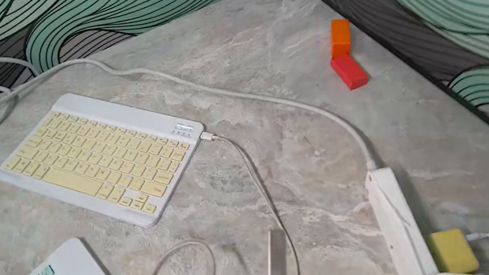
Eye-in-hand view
In the camera image, which one lacks the other on its left side: the USB plug or the power strip?
Answer:
the USB plug
Imagine a barrier running down the right edge of the frame. Which would be nearer to it sideways, the USB plug or the power strip?
Answer:
the power strip
If the USB plug and the power strip swapped places, would the USB plug end up closer to the camera than it is now?
Answer:
no
Lowering the maximum range of a depth filter until one of the power strip or the USB plug is dropped, which goes first?
Answer:
the power strip
